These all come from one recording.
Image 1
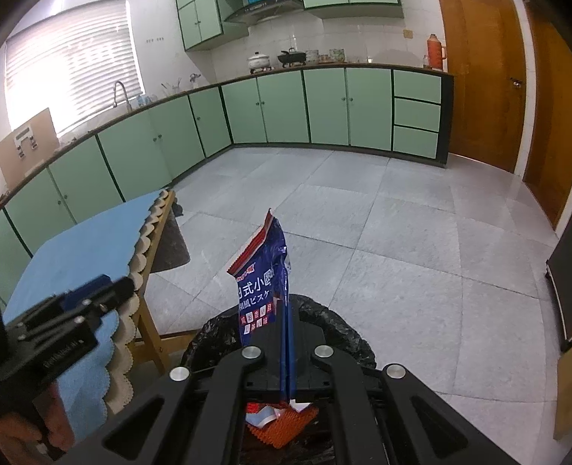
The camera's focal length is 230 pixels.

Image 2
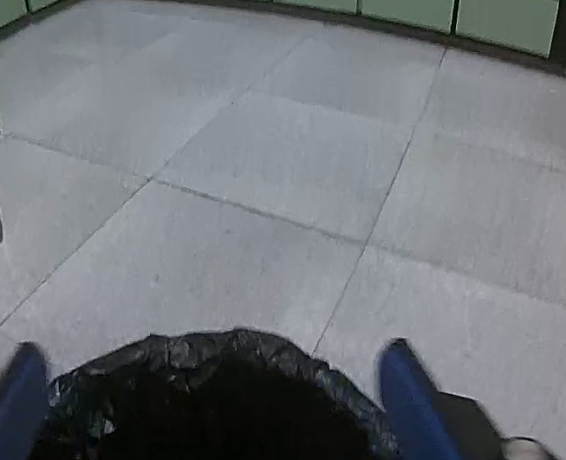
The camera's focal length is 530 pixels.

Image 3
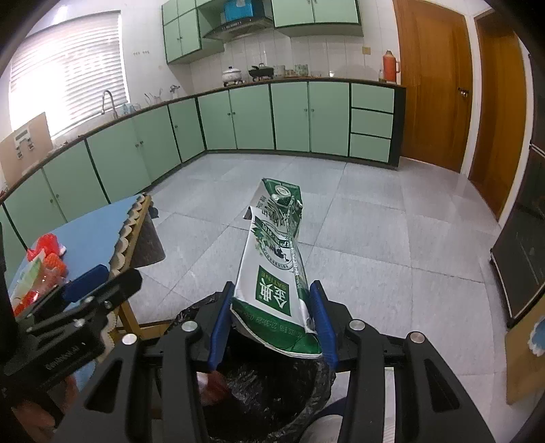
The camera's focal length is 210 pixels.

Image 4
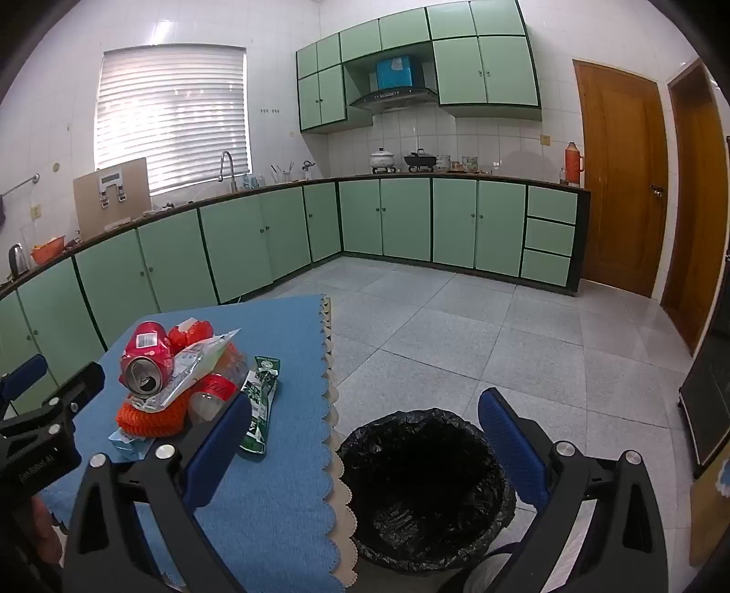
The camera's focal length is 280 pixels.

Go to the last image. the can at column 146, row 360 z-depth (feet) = 0.8
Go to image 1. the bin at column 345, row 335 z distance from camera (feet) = 1.2
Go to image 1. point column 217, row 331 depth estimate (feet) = 1.4
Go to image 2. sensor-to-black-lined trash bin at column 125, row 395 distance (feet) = 1.5
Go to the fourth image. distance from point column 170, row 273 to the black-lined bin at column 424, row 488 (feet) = 5.7
